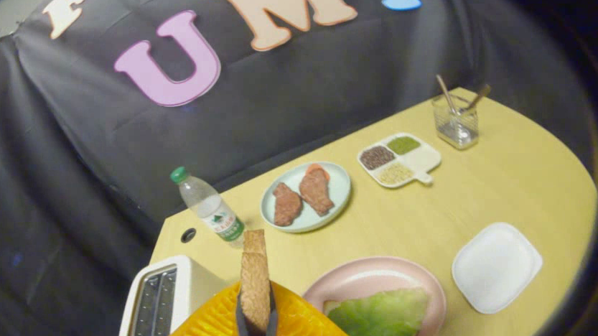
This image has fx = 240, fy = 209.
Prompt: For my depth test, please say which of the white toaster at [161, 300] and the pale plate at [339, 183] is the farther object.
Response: The pale plate.

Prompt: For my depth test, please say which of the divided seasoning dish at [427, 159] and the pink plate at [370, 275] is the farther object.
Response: The divided seasoning dish.

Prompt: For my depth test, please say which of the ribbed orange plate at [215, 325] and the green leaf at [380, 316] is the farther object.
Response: The green leaf.

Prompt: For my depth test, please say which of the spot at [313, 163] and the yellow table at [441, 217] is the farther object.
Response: The spot at [313, 163].

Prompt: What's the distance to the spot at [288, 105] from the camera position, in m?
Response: 0.722 metres.

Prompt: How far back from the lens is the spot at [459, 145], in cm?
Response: 43.2 centimetres.

